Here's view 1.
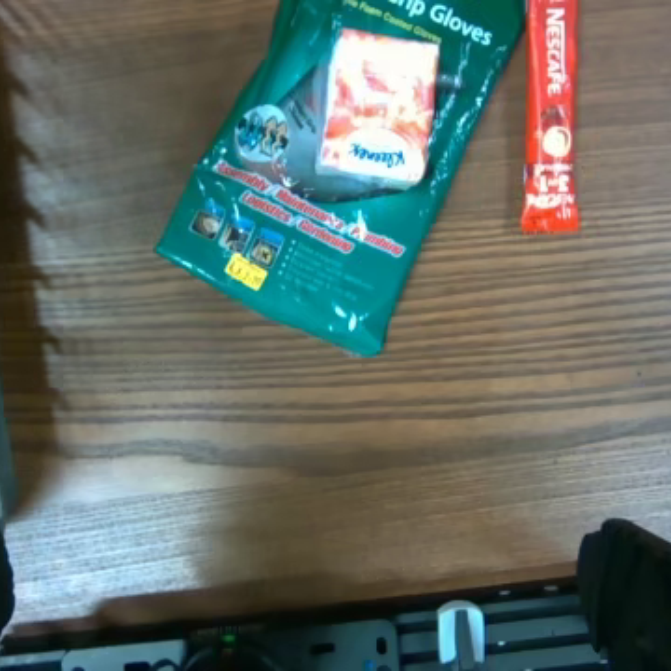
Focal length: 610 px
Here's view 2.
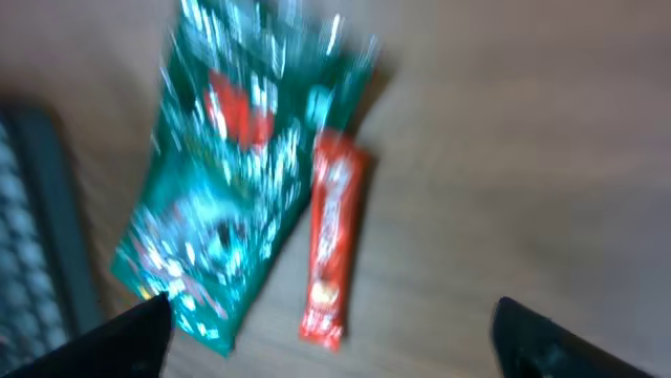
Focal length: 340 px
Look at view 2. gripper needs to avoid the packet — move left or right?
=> right
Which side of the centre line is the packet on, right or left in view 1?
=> right
